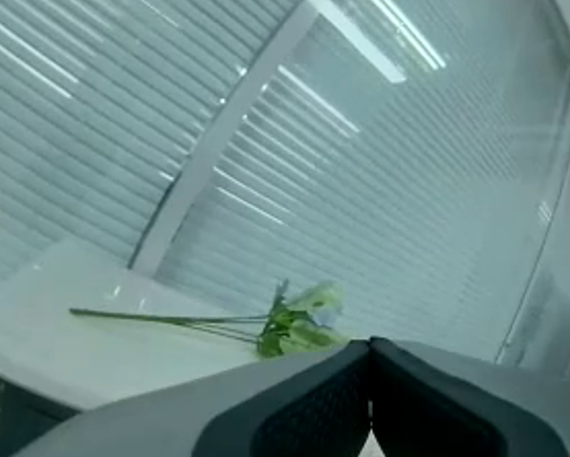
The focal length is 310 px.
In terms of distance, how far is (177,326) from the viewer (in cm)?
32.6

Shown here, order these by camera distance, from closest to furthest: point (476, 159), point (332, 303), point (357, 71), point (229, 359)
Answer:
1. point (229, 359)
2. point (332, 303)
3. point (357, 71)
4. point (476, 159)

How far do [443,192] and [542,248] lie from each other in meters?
0.61

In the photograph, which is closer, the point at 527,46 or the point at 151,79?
the point at 151,79

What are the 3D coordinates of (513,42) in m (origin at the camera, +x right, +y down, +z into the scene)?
(0.643, -0.537, 0.639)

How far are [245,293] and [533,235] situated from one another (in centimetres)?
93.4

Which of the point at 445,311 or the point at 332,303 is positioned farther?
the point at 445,311

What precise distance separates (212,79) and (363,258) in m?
0.41

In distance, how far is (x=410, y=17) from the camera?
51.7 centimetres

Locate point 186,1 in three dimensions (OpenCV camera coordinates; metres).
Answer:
(-0.162, -0.327, 0.392)

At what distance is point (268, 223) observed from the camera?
0.51 metres

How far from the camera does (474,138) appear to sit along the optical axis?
64.3cm

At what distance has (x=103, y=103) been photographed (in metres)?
0.40

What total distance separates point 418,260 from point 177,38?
0.62 meters

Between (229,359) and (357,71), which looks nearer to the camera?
(229,359)

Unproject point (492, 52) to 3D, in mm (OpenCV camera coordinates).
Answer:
(534, -463, 615)

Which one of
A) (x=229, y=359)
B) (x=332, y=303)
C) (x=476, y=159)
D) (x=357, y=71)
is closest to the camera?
(x=229, y=359)

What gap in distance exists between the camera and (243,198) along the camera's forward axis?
0.49 metres

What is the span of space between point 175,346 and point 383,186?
453 mm

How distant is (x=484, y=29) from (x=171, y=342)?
921 mm

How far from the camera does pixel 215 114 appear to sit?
0.44m

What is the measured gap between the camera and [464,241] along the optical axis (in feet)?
2.27

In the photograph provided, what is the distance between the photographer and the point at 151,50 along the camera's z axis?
397 millimetres
